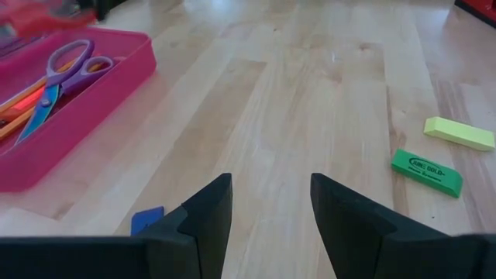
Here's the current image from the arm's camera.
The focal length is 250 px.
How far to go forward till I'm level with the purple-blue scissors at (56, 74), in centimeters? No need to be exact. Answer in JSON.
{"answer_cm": 20}
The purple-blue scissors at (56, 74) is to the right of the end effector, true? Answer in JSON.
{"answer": false}
